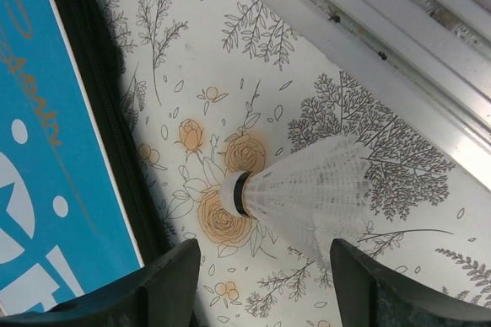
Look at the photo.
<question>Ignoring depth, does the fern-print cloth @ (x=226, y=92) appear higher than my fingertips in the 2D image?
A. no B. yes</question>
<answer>B.</answer>
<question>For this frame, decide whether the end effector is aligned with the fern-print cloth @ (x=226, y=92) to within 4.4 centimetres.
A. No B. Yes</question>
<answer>B.</answer>
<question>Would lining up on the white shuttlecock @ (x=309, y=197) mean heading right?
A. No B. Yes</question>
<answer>B.</answer>
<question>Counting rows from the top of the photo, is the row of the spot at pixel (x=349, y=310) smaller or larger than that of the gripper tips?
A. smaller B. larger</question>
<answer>B.</answer>
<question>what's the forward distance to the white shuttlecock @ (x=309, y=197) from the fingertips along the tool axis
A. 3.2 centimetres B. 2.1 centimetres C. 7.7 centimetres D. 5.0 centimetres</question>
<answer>A.</answer>
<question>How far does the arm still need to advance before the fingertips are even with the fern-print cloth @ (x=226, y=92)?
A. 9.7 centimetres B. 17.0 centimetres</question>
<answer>A.</answer>
